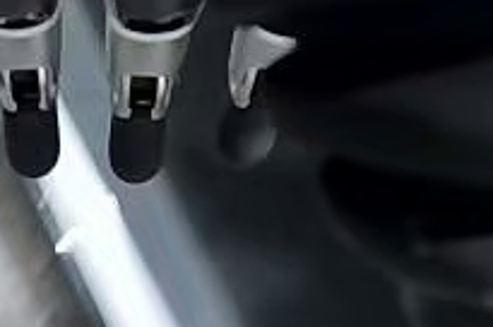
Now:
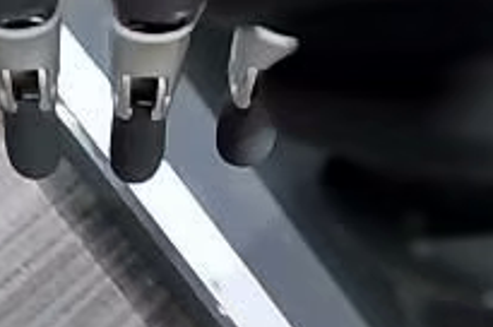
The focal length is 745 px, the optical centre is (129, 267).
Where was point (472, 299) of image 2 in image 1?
on the gripper
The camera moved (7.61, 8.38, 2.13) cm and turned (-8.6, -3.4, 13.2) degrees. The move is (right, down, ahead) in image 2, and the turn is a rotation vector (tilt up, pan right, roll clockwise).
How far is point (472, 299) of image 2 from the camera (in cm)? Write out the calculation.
In image 1: it moves with the camera, so can't triangulate
Estimated depth ≈ 6.2 cm
